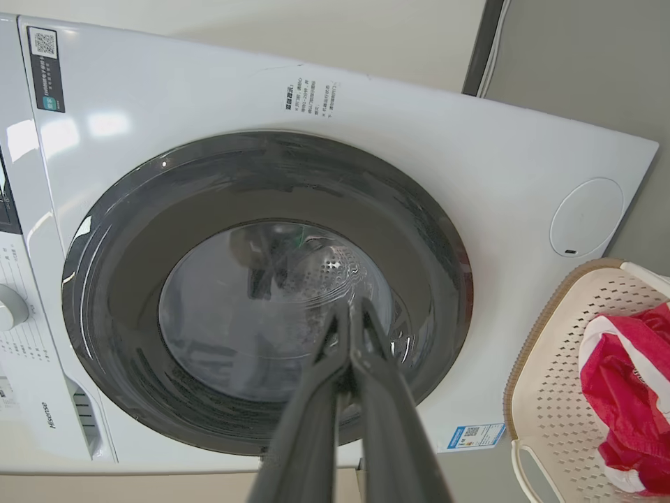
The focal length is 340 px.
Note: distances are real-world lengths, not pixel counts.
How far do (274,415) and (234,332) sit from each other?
6.46 inches

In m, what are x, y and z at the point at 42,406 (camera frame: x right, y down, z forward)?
(-0.434, 0.229, 0.489)

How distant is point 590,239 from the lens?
0.471m

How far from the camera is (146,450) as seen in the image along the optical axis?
55.6 cm

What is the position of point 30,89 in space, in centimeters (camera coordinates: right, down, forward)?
(-29.0, -15.4, 33.4)

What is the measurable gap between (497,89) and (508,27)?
0.133 metres

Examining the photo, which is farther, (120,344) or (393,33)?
(393,33)

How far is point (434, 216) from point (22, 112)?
438 millimetres

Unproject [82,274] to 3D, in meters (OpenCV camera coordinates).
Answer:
(-0.283, 0.026, 0.387)

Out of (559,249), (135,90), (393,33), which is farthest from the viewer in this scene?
(393,33)

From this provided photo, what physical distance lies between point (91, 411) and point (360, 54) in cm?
86.5

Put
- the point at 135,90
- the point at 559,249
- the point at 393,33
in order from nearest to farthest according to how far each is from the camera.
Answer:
the point at 135,90 → the point at 559,249 → the point at 393,33

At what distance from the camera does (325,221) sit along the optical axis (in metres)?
0.401

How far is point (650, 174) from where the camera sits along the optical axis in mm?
449

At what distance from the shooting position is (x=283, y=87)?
354mm

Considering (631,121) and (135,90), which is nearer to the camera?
(135,90)

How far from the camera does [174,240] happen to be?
38.9 centimetres

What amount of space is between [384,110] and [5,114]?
0.377 meters

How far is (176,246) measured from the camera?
39.3 centimetres

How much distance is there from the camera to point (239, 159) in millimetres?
350

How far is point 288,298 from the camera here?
0.498 m

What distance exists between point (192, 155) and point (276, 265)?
179mm
